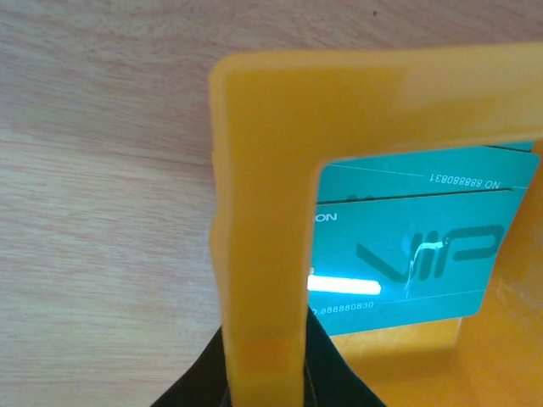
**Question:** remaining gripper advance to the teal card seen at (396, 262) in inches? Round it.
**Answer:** approximately 1 inch

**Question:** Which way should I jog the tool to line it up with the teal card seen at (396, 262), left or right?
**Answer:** right

